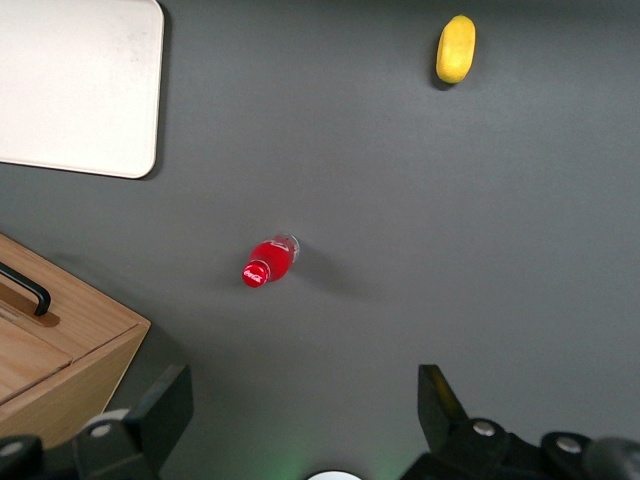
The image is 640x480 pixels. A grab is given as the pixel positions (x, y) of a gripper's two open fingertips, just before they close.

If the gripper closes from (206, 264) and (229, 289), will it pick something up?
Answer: No

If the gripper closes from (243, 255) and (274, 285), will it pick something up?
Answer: Yes

